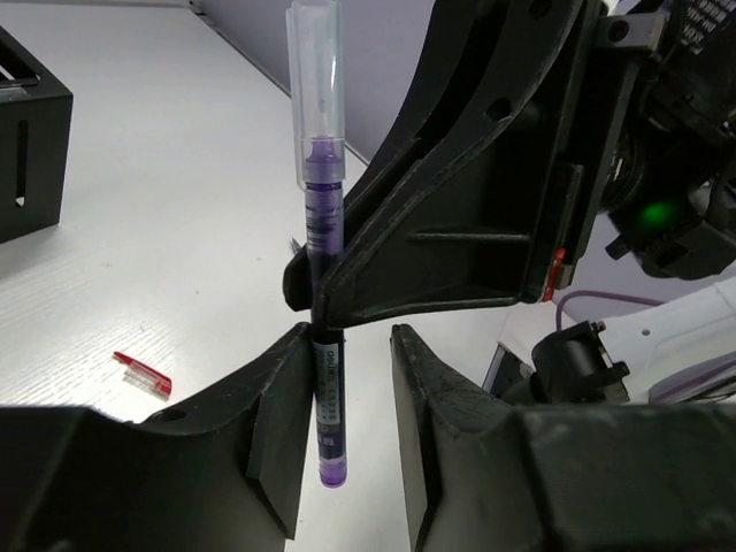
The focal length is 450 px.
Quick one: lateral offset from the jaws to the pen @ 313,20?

0.7 cm left

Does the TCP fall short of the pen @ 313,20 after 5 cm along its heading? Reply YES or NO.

NO

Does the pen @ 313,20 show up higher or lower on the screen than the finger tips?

higher

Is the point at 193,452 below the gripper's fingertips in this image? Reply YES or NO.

YES

